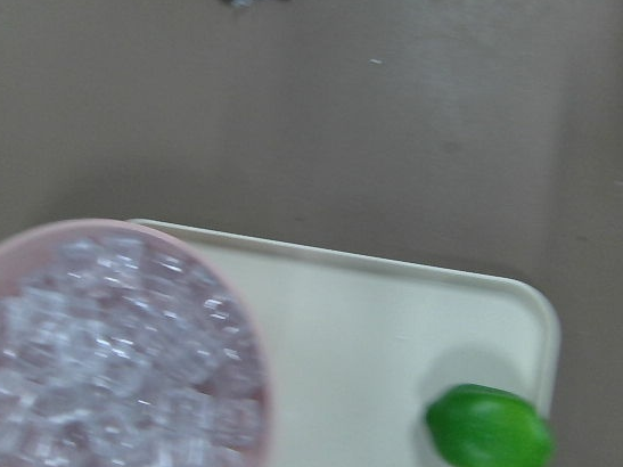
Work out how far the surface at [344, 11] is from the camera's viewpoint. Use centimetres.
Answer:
approximately 37.6 cm
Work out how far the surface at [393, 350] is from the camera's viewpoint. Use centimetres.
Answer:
approximately 34.4 cm
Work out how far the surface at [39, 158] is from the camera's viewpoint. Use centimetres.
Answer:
approximately 38.6 cm
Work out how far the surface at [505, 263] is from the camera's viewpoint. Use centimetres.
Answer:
approximately 34.5 cm
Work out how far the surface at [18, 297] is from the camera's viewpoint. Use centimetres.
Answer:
approximately 29.9 cm
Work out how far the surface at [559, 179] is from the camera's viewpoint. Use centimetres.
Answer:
approximately 34.8 cm
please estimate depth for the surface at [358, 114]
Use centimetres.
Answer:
approximately 36.7 cm
